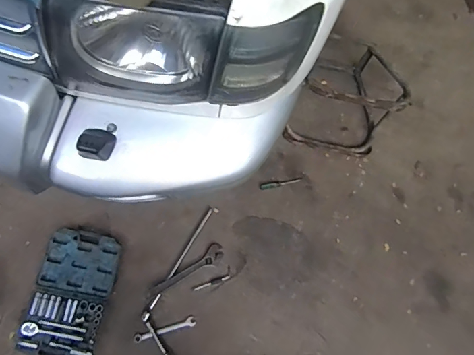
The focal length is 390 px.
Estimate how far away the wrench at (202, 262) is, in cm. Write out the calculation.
Edge pixels: (149, 299), (220, 245)
Real size across the view: about 30.1 cm
Size in the image = sqrt((220 - 149)^2 + (299 - 245)^2) = 89 px
Depth = focal length * real size / size in the image = 390 * 30.1 / 89 = 131.9 cm
